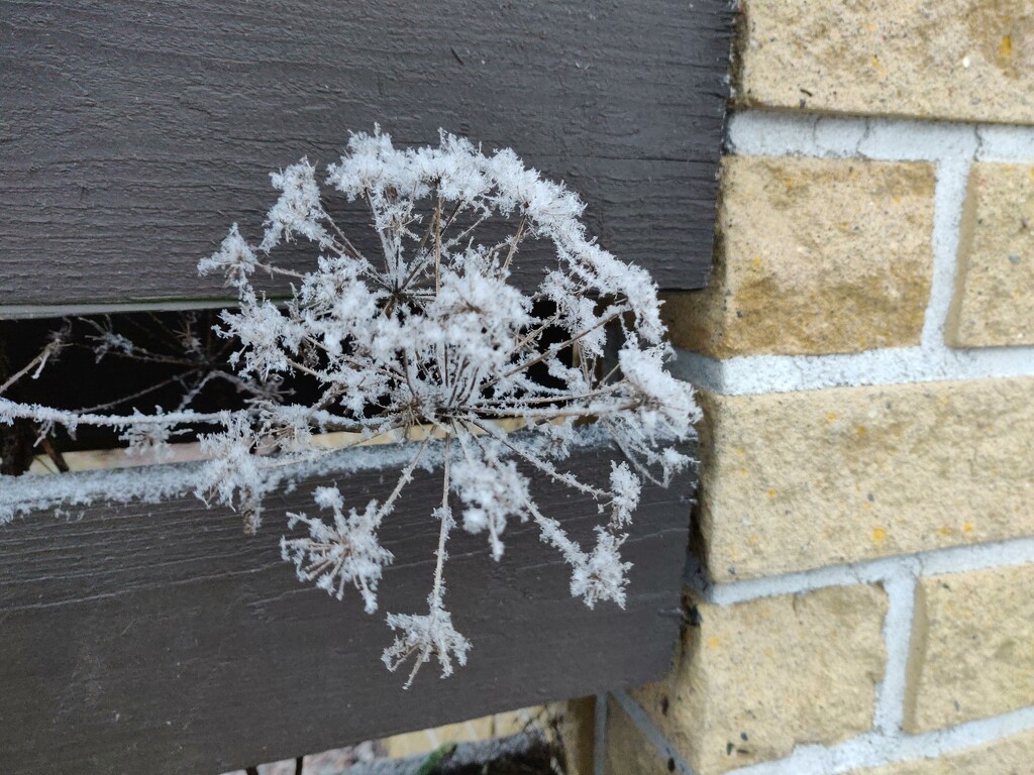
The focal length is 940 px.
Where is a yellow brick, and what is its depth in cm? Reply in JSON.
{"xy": [813, 259], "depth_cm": 30.4}
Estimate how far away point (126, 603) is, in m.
0.270
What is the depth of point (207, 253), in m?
0.257
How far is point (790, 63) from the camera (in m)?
0.288
